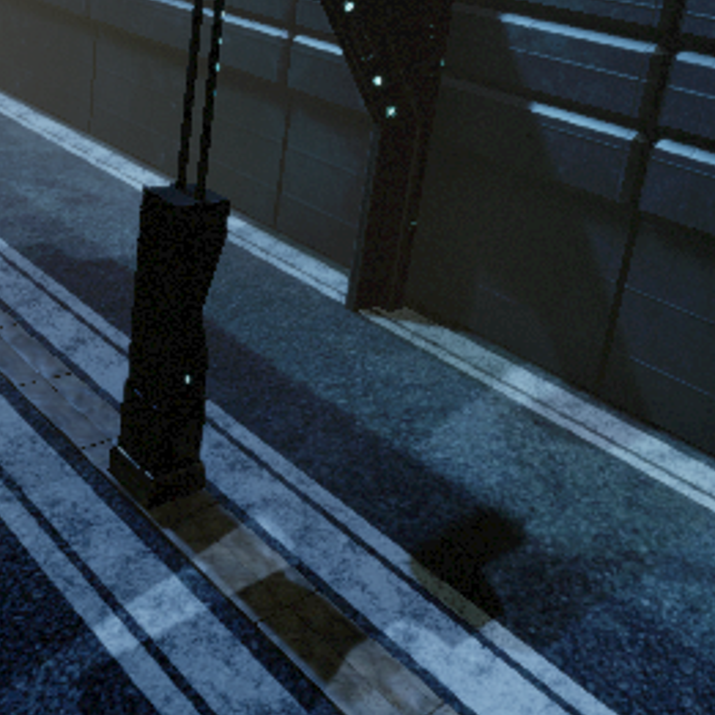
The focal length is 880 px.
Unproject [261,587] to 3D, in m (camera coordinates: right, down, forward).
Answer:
(-0.63, 1.55, 6.82)

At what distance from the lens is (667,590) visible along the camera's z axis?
287 inches

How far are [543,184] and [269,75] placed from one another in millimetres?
5048

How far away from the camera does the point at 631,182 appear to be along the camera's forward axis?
29.1 feet

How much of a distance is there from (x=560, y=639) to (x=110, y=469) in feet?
12.4

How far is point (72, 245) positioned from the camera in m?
12.2

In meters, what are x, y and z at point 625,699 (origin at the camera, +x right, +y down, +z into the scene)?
(1.83, 2.21, 6.27)

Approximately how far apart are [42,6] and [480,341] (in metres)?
12.8

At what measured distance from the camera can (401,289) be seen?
1149cm

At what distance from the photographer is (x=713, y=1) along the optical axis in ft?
25.1

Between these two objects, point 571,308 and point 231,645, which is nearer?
point 231,645

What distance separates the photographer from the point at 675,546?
781cm

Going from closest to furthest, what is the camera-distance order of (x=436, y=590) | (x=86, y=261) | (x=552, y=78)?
1. (x=436, y=590)
2. (x=552, y=78)
3. (x=86, y=261)

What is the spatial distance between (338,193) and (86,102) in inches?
297

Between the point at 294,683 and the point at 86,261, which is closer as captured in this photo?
the point at 294,683

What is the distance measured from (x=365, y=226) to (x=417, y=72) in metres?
2.03

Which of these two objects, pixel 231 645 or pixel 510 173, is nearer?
pixel 231 645

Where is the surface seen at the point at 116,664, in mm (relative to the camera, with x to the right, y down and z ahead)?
(-1440, 1804, 6129)

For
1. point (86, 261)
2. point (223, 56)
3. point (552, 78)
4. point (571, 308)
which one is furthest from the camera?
point (223, 56)

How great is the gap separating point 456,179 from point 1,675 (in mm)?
7175

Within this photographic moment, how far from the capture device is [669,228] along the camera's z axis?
885cm

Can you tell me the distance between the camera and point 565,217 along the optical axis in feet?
32.1

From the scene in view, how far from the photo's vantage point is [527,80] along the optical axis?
9454 mm
